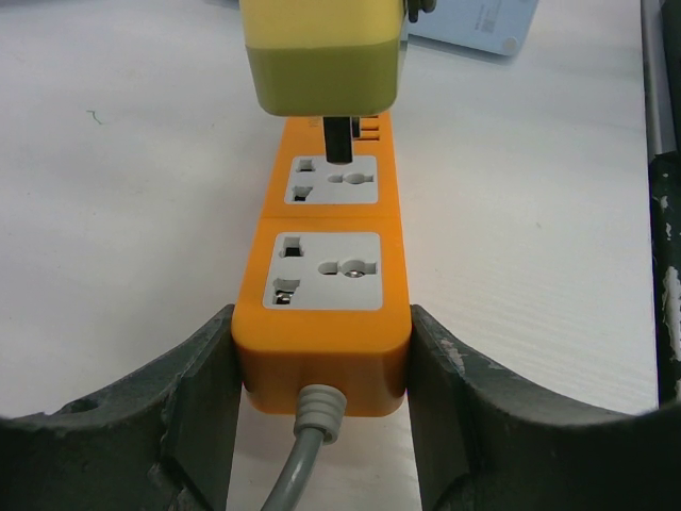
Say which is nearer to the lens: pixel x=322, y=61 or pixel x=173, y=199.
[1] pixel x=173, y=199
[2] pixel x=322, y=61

[2]

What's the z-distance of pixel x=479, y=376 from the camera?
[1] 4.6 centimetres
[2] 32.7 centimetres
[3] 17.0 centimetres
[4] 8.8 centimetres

[4]

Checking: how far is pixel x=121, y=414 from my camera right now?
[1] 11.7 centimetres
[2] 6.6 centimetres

[2]

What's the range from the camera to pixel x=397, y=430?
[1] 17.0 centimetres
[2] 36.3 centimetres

[1]

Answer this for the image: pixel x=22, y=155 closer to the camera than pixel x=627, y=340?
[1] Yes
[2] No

[2]

